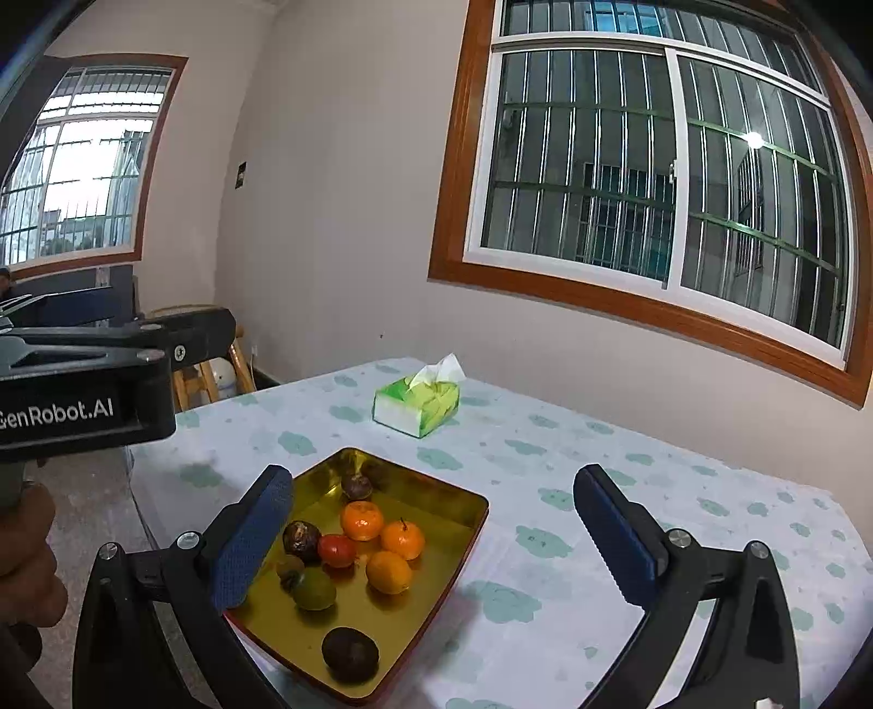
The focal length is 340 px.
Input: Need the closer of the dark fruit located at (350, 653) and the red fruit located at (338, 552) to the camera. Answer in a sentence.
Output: The dark fruit located at (350, 653) and the red fruit located at (338, 552) differ in depth, and the closer of them is the dark fruit.
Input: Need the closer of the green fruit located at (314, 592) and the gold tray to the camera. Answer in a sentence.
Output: The green fruit located at (314, 592) and the gold tray differ in depth, and the closer of them is the green fruit.
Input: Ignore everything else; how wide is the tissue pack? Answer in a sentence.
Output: To fit around the tissue pack, the fingers should spread 9.7 centimetres.
